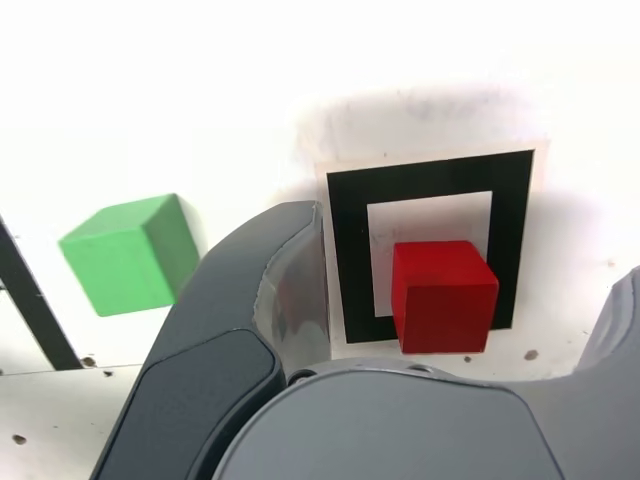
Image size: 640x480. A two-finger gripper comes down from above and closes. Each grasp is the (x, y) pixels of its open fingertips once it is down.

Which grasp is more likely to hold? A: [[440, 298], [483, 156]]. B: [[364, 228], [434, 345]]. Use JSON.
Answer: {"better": "B", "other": "finger_hits_object"}

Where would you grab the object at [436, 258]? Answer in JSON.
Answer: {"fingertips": [[349, 276], [515, 278]]}

